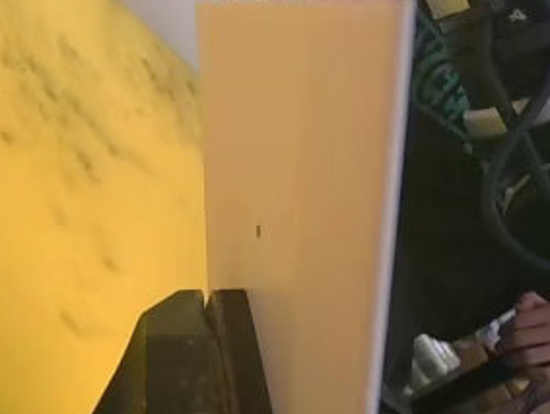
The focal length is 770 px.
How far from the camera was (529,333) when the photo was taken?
3.086 ft

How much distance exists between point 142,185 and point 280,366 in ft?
0.62

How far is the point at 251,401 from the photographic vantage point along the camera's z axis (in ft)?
0.22

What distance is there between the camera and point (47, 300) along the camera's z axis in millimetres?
174

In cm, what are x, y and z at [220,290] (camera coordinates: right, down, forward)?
(-0.6, 0.9, 8.3)

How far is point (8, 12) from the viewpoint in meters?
0.25

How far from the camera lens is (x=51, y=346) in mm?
165

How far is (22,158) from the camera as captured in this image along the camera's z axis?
20.4 cm

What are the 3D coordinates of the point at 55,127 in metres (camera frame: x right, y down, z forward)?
(-0.066, -0.024, 0.228)

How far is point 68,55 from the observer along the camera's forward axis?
266mm

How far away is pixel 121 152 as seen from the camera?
0.25 metres

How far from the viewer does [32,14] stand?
262 mm

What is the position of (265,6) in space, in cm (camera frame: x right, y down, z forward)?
(-0.1, -1.8, 7.3)
